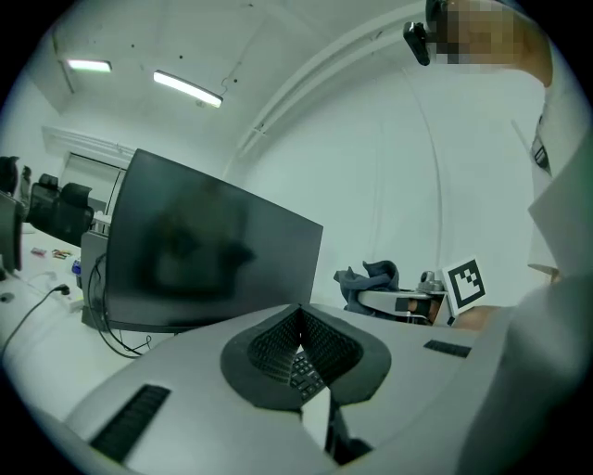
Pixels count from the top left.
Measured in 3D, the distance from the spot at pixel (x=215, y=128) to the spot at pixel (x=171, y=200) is 3.42 metres.
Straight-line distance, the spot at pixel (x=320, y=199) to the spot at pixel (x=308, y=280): 0.69 metres.
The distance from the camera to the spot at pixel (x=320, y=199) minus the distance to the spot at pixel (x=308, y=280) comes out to 0.51 metres.
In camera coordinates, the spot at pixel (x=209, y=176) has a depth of 0.27 metres.
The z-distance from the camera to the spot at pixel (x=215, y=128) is 2.30 metres.
